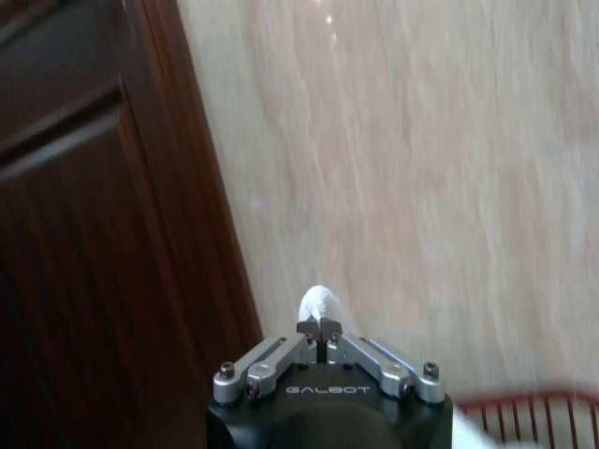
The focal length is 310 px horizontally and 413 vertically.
**Question:** Between point (x=129, y=186) and point (x=181, y=45), what's the distance (mm)?
**Answer:** 287 millimeters

**Question:** Depth to point (x=181, y=45), please. Measure in mm.
**Answer:** 392 millimeters

**Question:** Depth of point (x=199, y=146) from the viewer (mm)?
**Answer:** 412 millimeters

**Question:** Camera-to-point (x=65, y=258) range (mm)?
**Answer:** 646 millimeters

**Question:** distance camera point (x=554, y=209)
Measure in mm.
**Answer:** 354 millimeters

**Question:** Tell me how far into the scene point (x=191, y=362) sits, measured from the camera. Measure in mm.
**Answer:** 624 millimeters

**Question:** Point (x=129, y=186) is less than 400 millimeters from camera, true?
**Answer:** No

